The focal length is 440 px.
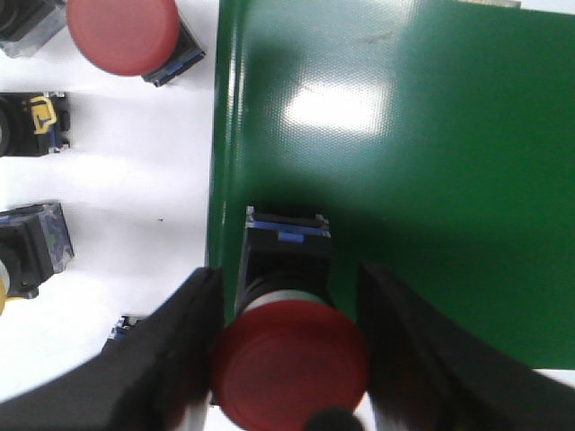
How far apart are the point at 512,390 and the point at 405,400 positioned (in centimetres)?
2.8

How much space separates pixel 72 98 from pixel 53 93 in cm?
1.8

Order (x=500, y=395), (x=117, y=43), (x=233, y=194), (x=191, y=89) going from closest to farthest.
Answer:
(x=500, y=395), (x=117, y=43), (x=233, y=194), (x=191, y=89)

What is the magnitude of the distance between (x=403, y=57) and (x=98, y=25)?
4.34 inches

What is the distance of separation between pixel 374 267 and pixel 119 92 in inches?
6.66

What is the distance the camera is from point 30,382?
0.27m

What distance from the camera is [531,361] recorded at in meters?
0.20

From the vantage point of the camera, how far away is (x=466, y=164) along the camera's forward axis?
178mm

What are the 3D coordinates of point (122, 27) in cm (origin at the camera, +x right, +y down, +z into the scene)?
(-5.8, -5.8, 15.4)

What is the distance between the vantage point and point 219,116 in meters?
0.17

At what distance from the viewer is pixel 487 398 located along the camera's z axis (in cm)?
6.3

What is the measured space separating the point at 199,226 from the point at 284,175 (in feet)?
0.30

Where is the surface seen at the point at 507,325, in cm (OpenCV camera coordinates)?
(9.6, 5.7, 19.5)

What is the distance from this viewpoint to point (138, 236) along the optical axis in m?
0.25

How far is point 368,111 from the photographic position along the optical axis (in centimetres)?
17.1

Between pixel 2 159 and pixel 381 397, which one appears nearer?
pixel 381 397

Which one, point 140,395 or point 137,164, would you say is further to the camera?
point 137,164

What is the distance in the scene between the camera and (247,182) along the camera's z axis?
6.88 inches

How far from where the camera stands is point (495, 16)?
0.17 metres

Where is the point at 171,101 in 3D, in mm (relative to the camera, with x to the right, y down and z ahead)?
(-62, -50, 232)

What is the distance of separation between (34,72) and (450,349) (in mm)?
233

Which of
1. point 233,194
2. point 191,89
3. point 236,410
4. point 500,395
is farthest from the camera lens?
point 191,89

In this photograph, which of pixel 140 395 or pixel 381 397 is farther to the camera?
pixel 381 397
